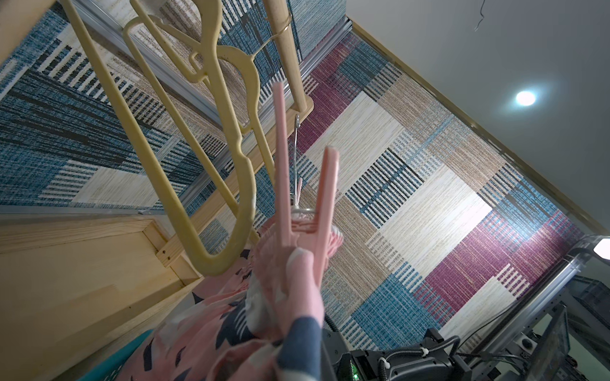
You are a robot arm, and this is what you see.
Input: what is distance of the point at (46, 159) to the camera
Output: Looks like 47.8cm.
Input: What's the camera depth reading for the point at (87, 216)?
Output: That's 53.4cm.
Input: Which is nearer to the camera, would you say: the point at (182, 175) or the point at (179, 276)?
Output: The point at (179, 276), it seems.
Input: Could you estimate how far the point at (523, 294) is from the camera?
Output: I'd estimate 70.4cm.
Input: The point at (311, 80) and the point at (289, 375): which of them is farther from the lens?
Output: I think the point at (311, 80).
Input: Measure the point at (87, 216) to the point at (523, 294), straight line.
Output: Best guess: 115.6cm.
